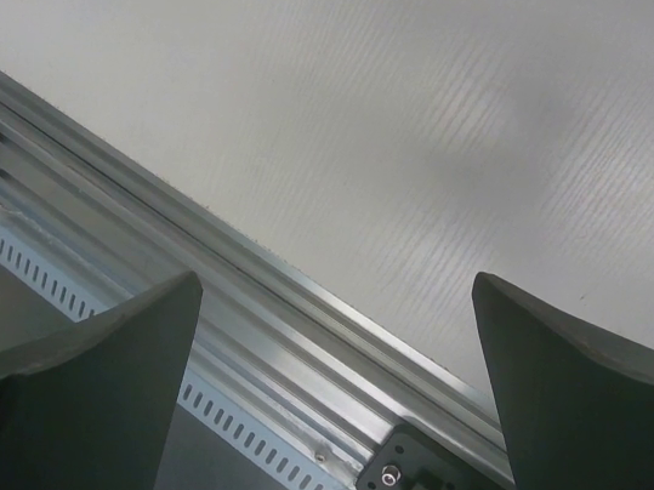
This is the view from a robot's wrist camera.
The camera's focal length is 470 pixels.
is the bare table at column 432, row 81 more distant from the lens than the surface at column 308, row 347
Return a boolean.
false

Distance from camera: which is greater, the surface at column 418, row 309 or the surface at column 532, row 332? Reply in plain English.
It's the surface at column 418, row 309.

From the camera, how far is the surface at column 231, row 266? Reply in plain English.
Its depth is about 353 millimeters.

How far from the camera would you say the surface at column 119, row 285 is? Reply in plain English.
Around 395 millimeters.

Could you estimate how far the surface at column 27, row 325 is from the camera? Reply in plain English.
That's 452 millimeters.

